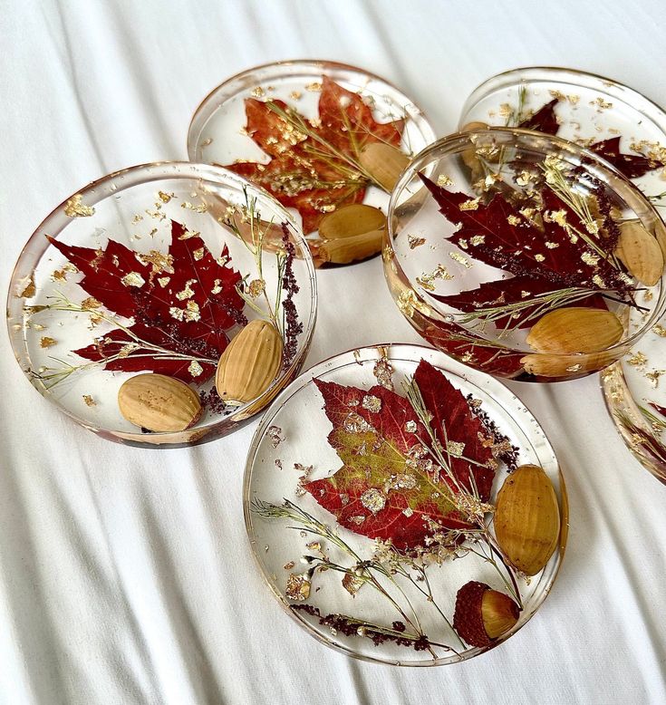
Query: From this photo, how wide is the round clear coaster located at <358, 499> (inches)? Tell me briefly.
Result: My estimate is 3.8 inches.
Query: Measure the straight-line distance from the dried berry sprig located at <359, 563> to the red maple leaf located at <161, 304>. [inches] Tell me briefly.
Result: Approximately 4.1 inches.
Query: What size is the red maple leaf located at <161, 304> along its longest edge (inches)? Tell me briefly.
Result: I make the red maple leaf located at <161, 304> about 2.7 inches.
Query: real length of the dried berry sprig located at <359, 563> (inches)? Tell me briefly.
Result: I'd guess 2.9 inches.
